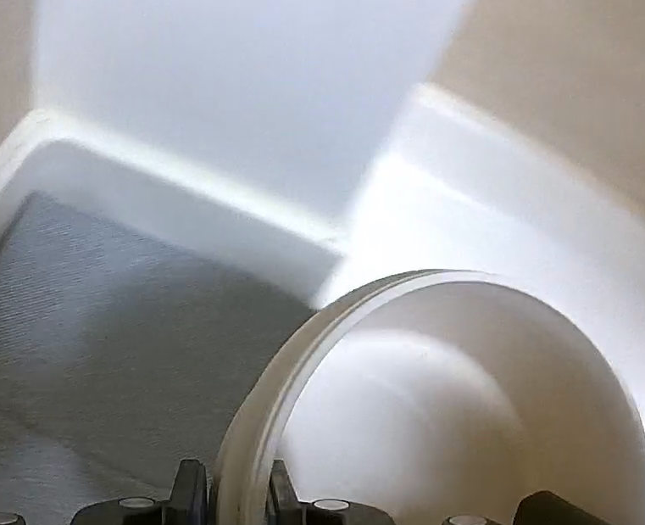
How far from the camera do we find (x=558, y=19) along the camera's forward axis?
317mm

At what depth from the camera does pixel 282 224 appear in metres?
0.27

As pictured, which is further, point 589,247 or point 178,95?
point 589,247

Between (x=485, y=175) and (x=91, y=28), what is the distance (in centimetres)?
25.4

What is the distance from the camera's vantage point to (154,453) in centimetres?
23.0

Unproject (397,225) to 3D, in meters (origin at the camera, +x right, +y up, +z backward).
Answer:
(0.043, 0.021, -0.366)

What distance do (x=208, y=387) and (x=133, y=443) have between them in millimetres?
40

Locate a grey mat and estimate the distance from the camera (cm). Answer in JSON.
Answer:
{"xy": [83, 367], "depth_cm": 23.3}

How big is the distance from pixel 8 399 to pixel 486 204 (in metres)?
0.30

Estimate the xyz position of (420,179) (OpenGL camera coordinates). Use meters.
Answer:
(0.061, 0.052, -0.394)

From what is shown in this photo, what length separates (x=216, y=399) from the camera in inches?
9.94

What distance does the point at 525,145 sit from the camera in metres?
0.37

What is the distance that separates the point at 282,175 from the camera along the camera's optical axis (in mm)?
257

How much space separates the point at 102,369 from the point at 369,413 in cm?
11.0

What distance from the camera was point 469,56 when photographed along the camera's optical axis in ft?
1.14

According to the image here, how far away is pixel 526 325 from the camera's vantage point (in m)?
0.18

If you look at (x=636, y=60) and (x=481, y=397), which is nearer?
(x=481, y=397)

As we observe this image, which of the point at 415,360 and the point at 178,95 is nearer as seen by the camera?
the point at 415,360
